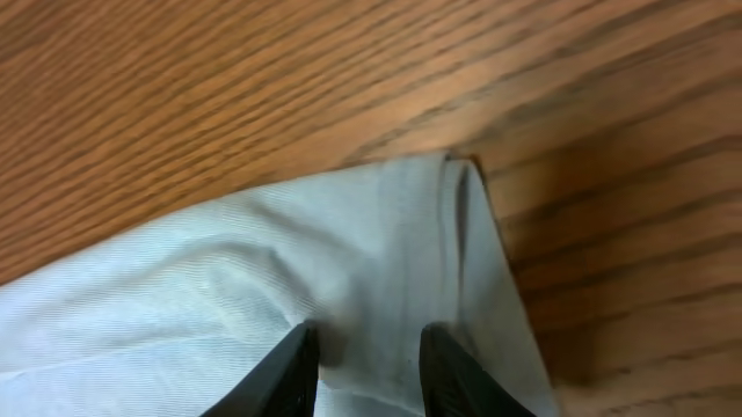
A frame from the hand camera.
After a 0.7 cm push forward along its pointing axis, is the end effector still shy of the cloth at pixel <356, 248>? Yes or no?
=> yes
